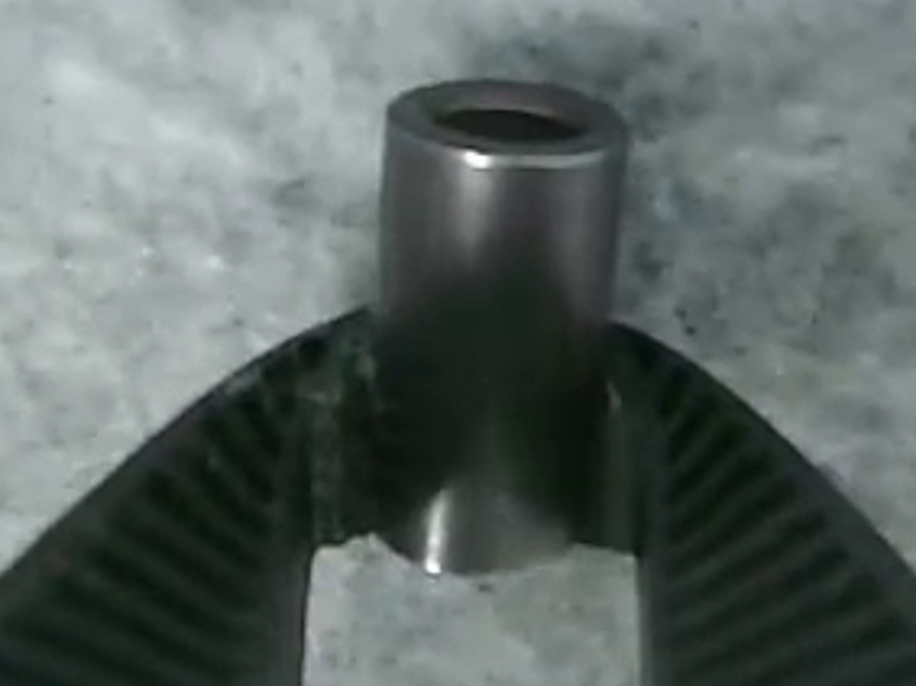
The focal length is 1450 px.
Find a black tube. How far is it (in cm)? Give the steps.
Pixel: (503, 169)
Edge pixels: (476, 570), (510, 83)
Span in the image = √((510 − 476)² + (570 − 83)²) = 488 px
Physical span ≈ 3.8 cm
Depth = focal length × physical span / span in the image = 1450 × 3.8 / 488 = 11.3 cm
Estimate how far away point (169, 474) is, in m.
0.102
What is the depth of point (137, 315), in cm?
12.5
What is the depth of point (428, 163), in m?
0.105
